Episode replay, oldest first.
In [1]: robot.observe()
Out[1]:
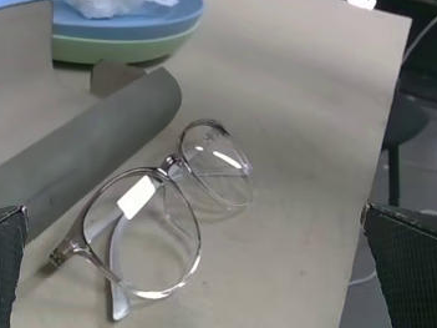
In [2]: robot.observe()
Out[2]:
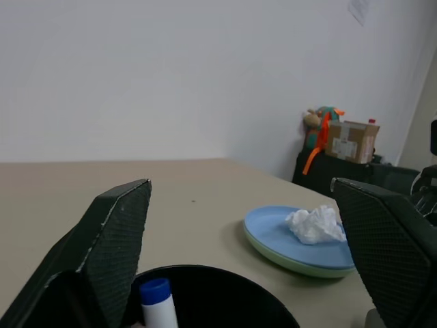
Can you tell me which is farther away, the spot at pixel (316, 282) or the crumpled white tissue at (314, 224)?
The crumpled white tissue at (314, 224).
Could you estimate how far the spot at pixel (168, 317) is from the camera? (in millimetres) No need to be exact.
188 mm.
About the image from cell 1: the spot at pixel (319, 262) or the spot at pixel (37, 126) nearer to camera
The spot at pixel (319, 262).
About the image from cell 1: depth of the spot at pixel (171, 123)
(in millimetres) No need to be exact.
276 mm.
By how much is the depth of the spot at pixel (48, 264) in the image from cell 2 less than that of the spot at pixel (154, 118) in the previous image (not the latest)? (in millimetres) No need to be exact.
189 mm.
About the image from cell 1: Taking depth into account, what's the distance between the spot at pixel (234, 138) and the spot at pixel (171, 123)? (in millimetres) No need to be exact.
37 mm.
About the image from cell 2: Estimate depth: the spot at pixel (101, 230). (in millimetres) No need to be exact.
63 mm.
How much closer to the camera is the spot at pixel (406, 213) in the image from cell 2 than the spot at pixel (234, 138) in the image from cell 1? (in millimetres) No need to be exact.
213 mm.
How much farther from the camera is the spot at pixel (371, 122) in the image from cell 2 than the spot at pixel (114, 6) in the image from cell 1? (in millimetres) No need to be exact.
639 mm.
